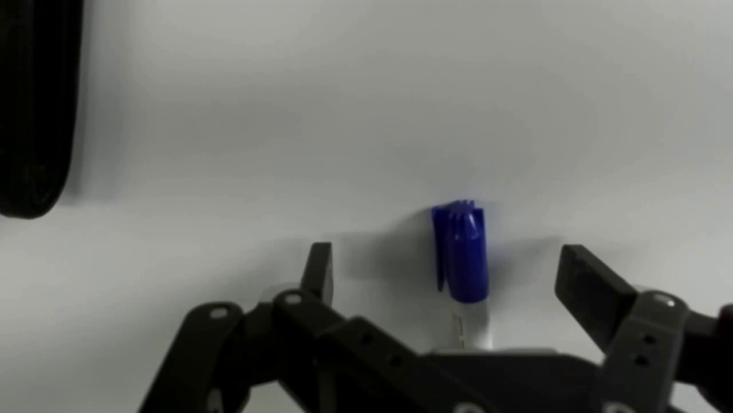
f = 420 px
1. Work out how far the spot at (625, 369) is from the camera's viewpoint. Measure in centimetres. A rough figure will do. Tell me briefly.
The spot at (625, 369) appears at a camera distance of 8 cm.
2. Compared with the spot at (135, 137), is the spot at (559, 366) closer to the camera? Reply YES or NO.
YES.
3. What's the distance from my viewpoint to the spot at (142, 201)? Measure in centimetres. A rough figure will do. Tell me briefly.
From the lens, the spot at (142, 201) is about 16 cm away.
4. What is the distance between the camera and the spot at (638, 84)? Measure in centimetres. A rough figure will do. Tell me briefly.
The spot at (638, 84) sits 15 cm from the camera.
5. So how far away from us is the cap at (467, 255) in this picture? Measure in centimetres. A rough figure will do. Tell me briefly.
The estimated depth of the cap at (467, 255) from the camera is 16 cm.
